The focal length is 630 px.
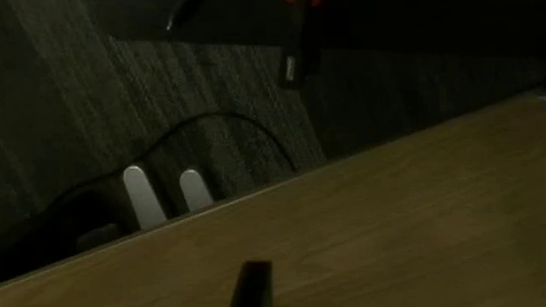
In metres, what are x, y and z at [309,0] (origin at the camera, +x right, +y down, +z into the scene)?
(0.029, -0.119, 0.500)

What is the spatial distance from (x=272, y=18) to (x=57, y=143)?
102.7 cm

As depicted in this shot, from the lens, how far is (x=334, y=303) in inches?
28.47

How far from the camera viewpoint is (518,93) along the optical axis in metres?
0.609

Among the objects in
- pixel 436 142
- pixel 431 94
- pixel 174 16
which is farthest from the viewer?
pixel 431 94

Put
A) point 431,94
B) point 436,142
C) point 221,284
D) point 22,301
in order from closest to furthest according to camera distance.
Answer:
point 436,142, point 221,284, point 22,301, point 431,94

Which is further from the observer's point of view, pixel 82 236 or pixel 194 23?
pixel 82 236

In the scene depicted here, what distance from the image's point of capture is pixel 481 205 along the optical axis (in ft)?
2.133

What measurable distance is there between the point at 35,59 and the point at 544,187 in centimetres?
113.9

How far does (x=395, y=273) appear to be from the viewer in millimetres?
694

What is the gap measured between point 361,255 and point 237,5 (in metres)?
0.304

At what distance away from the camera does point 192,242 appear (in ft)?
2.430

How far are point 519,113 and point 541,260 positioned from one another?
0.165 meters

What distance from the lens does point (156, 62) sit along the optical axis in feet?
4.479

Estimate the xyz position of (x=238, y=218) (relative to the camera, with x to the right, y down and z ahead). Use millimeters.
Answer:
(-38, 75, 718)

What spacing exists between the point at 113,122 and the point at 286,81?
38.98 inches

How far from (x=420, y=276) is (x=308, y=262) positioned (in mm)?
128

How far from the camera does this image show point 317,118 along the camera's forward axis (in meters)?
1.330

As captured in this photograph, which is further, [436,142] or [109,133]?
[109,133]

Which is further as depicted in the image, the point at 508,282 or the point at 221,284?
the point at 221,284

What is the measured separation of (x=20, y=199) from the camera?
1535 mm

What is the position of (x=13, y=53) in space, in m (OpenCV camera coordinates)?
(-0.555, -0.212, 1.427)

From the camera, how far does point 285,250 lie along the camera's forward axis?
71.6cm
